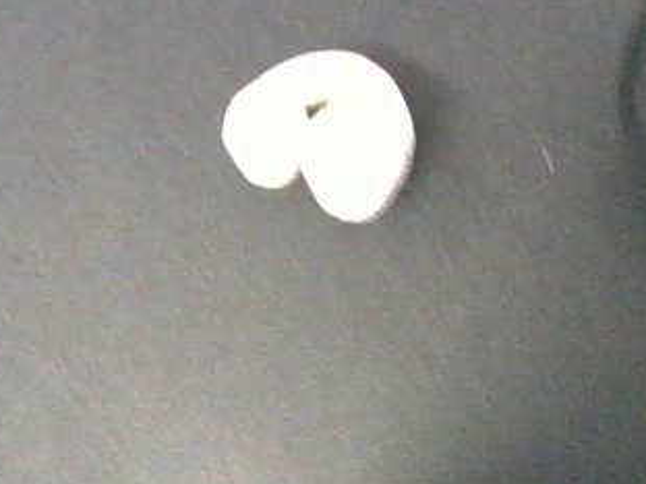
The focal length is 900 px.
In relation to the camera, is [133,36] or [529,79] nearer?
[529,79]

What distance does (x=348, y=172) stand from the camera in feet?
0.437

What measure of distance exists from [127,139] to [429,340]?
2.46 inches

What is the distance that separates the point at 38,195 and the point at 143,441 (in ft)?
0.155

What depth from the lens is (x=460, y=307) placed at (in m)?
0.133

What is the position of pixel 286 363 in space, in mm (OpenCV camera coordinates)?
(-5, 19, 141)

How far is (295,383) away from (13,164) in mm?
66

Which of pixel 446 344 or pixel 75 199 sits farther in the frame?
pixel 75 199

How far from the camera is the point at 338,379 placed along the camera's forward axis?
13.8cm

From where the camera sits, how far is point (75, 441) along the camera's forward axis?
15.1 centimetres

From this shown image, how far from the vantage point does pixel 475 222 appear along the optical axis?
0.134 m

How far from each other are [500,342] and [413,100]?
0.040 metres

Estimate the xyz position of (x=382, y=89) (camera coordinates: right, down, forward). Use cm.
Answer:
(0.9, -2.2, 13.2)

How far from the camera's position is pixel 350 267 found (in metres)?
0.139

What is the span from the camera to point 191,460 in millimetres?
144

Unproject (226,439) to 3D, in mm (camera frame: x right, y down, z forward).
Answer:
(-15, 31, 142)

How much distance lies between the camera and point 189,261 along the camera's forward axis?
148 mm

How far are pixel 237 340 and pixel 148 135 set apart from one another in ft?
0.127

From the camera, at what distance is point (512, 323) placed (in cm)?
13.0

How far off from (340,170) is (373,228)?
0.037 ft

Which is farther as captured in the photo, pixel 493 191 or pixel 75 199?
pixel 75 199
